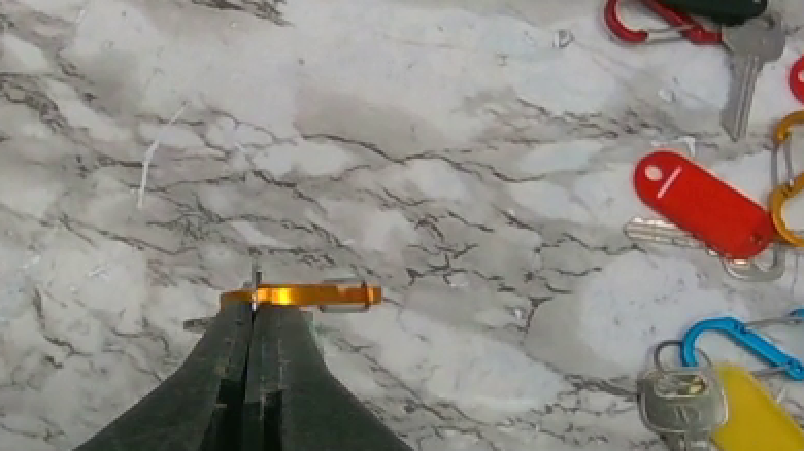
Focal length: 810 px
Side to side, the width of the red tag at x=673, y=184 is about 2 centimetres.
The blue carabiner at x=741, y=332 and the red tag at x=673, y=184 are 5 centimetres apart.
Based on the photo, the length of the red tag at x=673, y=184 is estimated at 5 centimetres.
